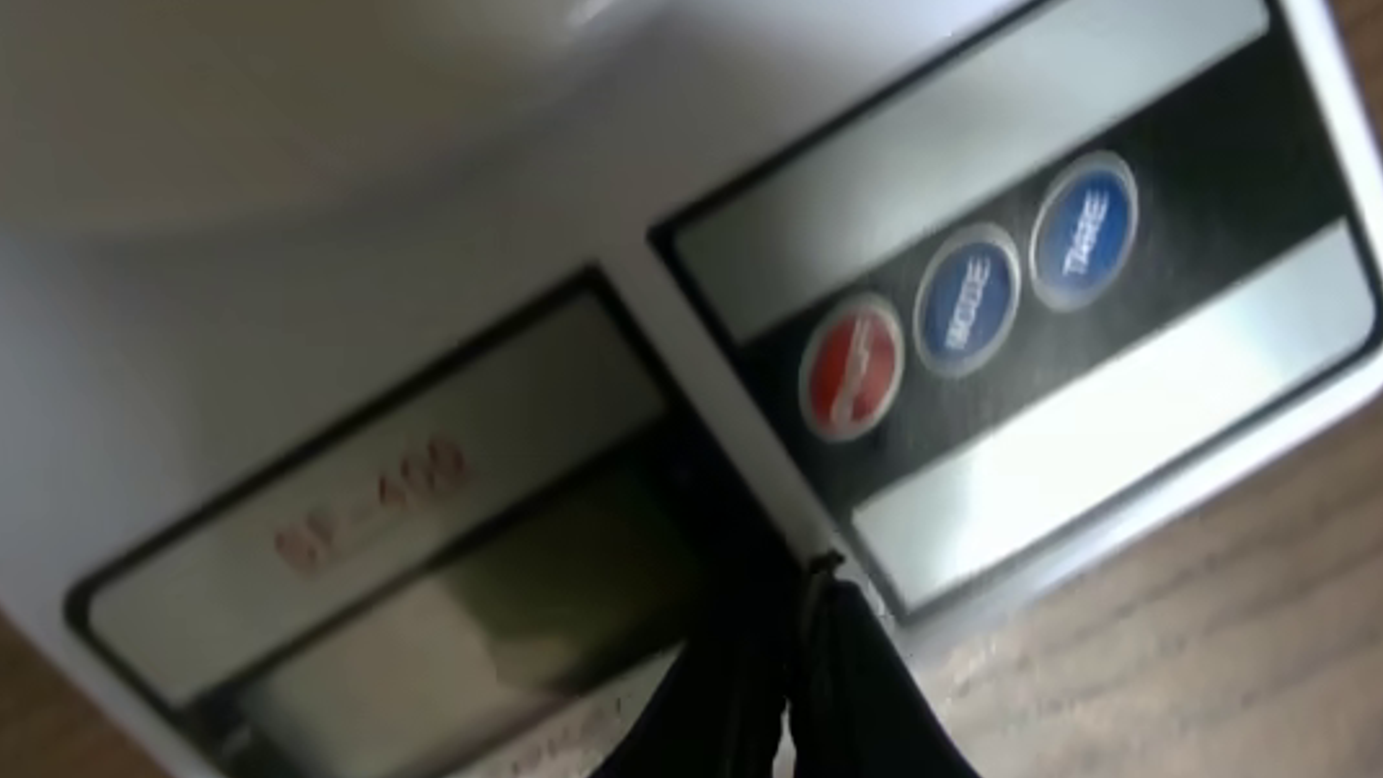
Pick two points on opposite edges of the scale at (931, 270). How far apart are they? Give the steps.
Real size: about 15.1 cm
Edges: (20, 627), (1339, 56)
Apparent size = sqrt((1339 - 20)^2 + (627 - 56)^2) = 1437 px
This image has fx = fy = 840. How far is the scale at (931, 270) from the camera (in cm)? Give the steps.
Depth = focal length * real size / apparent size = 840 * 15.1 / 1437 = 8.8 cm
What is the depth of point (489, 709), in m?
0.096
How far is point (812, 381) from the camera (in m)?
0.090
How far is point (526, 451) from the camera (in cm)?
8.8
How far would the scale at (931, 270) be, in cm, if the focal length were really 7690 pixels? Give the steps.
Depth = focal length * real size / apparent size = 7690 * 15.1 / 1437 = 80.8 cm
